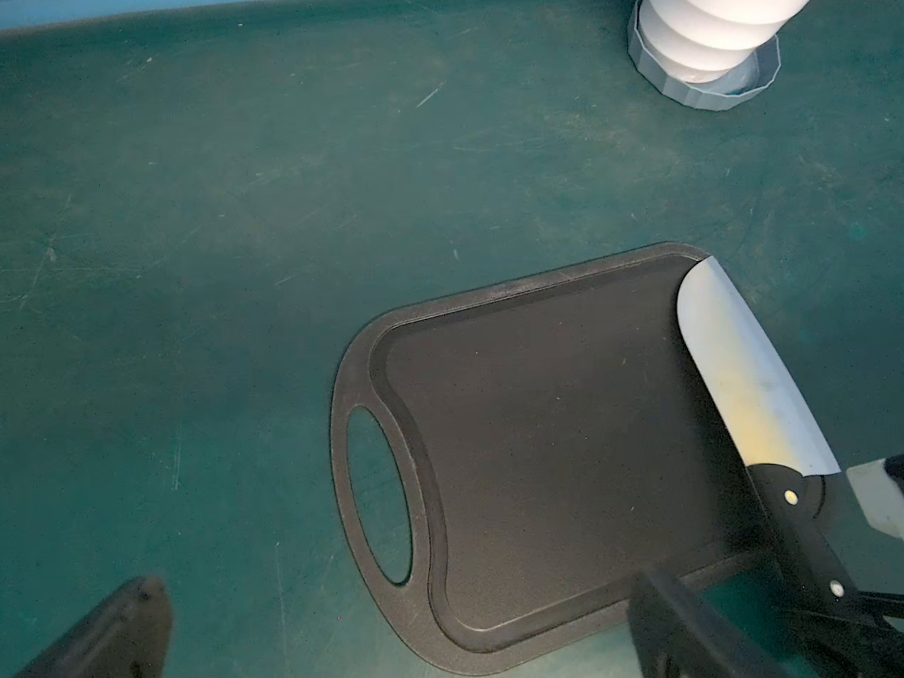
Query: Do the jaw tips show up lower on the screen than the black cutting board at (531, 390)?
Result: Yes.
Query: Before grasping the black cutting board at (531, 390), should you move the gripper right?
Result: Yes.
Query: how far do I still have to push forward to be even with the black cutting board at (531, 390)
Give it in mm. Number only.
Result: 188
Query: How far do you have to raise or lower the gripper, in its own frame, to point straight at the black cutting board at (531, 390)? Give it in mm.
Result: 102 down
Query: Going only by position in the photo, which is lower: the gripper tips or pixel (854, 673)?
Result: Pixel (854, 673).
